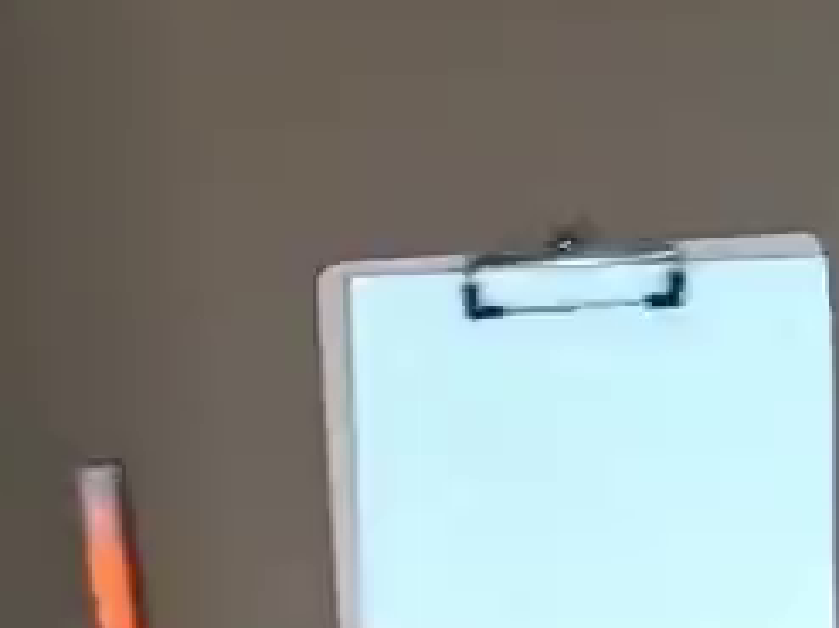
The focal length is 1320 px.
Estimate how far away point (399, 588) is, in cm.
58.6
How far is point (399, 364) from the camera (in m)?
0.580
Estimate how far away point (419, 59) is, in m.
0.572
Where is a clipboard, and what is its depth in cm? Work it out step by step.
Pixel: (582, 429)
Opposite edges: (337, 600), (832, 570)
Size in pixels = sqrt((832 - 337)^2 + (600 - 570)^2) = 496 px
Actual size: about 22.2 cm
Depth = focal length * actual size / size in pixels = 1320 * 22.2 / 496 = 59.1 cm
